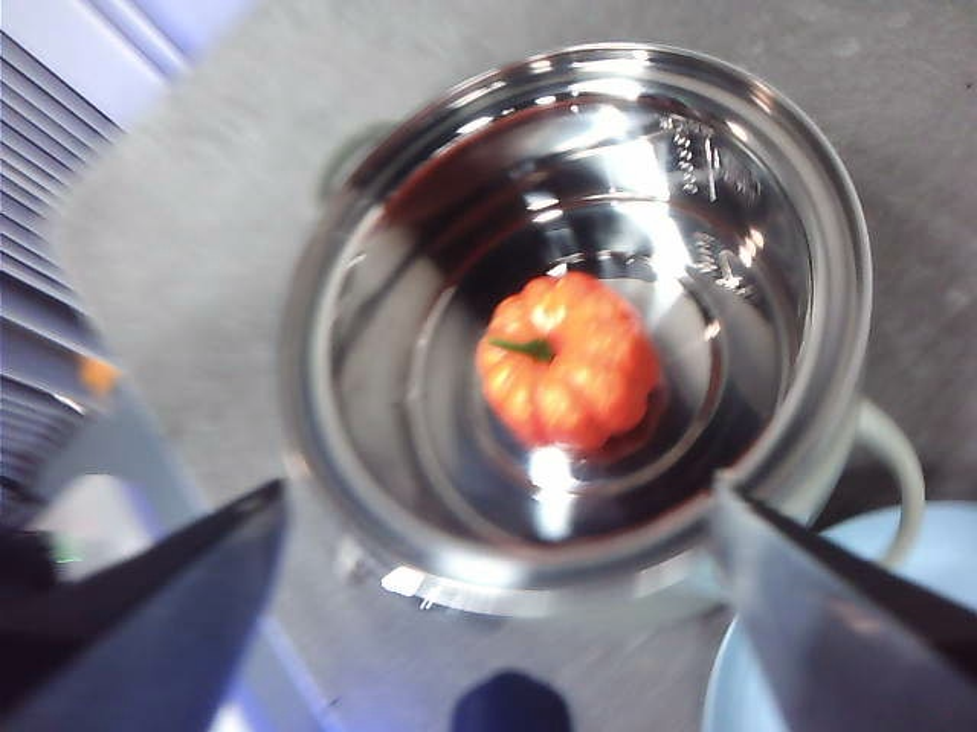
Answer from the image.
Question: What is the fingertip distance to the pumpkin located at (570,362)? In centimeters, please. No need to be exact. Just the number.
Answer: 16

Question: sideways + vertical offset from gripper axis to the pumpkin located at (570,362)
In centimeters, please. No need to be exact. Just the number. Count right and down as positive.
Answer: (3, 3)

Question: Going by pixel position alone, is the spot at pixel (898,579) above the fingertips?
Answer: no

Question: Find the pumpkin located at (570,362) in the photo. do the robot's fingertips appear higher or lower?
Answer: lower

